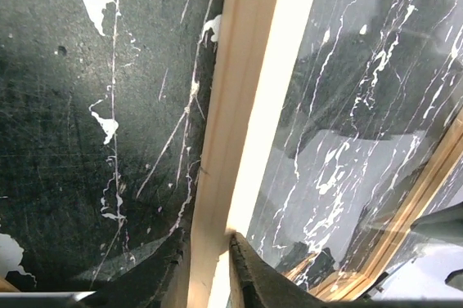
Where does the wood strip at <232, 115> sit laterally compared with the fingertips? Tell me briefly.
Roughly 0.9 centimeters to the right.
How far does the TCP still need to travel forward to reach the level of the wood strip at <232, 115>? Tell me briefly.
1.3 centimeters forward.
